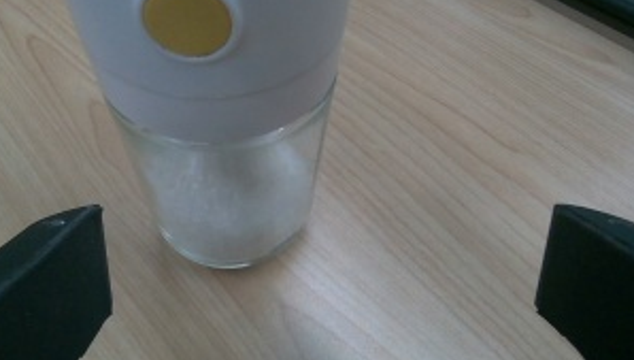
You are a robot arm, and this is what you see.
Euclidean the surface at column 369, row 256–the jar at column 222, row 118: 3.9 inches
the surface at column 237, row 73 depth estimate: 3.4 inches
camera range to the surface at column 426, row 24: 10.3 inches
